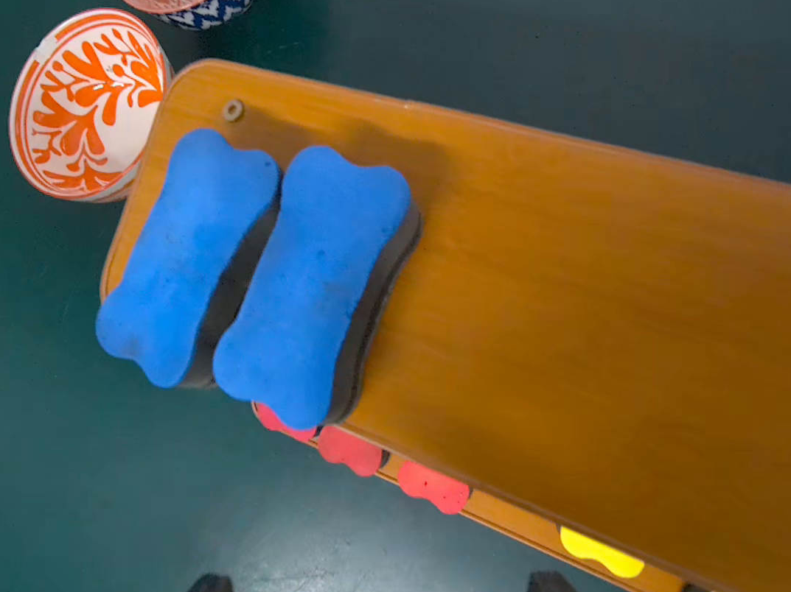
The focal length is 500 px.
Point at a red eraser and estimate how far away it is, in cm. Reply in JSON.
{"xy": [334, 453], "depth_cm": 26.7}
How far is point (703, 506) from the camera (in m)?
0.123
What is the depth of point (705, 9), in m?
0.279
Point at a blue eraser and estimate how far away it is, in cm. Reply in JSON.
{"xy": [172, 305], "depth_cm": 14.0}
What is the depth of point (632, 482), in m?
0.128
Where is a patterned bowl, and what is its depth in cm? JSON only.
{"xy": [93, 82], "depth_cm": 33.5}
